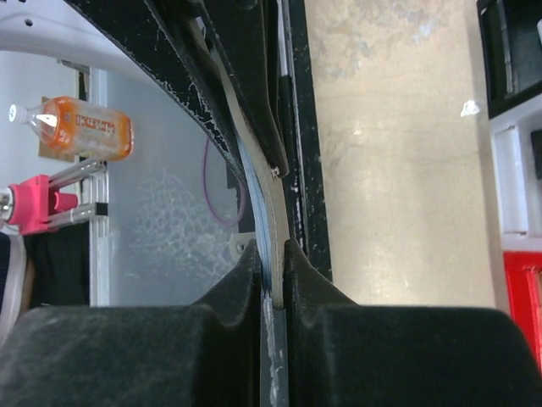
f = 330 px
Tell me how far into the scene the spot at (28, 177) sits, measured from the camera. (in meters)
That's 2.351 meters.
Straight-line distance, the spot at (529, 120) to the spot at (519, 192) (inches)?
Estimated: 2.4 inches.
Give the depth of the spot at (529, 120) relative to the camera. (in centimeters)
I'd estimate 27.8 centimeters.
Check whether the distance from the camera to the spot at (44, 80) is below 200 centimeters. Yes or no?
No
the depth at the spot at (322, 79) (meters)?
0.456 meters.
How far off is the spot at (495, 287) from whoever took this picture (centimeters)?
Roughly 32.3 centimeters from the viewpoint.
